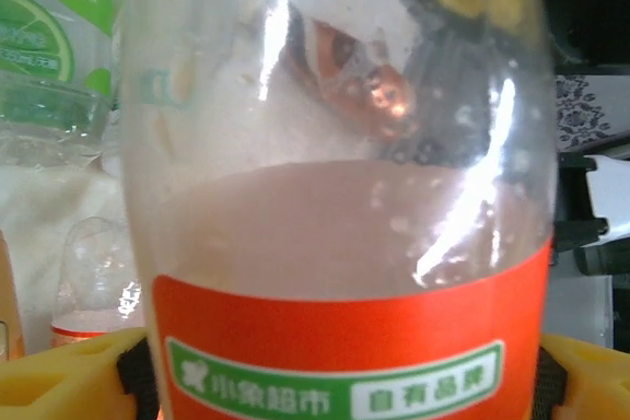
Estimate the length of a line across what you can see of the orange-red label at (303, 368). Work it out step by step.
Actual size ~ 5.9 cm
Endpoints: (166, 380), (537, 348)
Apparent size = sqrt((537 - 166)**2 + (380 - 348)**2) = 372 px
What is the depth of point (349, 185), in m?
0.057
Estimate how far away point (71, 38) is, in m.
0.180
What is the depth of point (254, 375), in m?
0.057
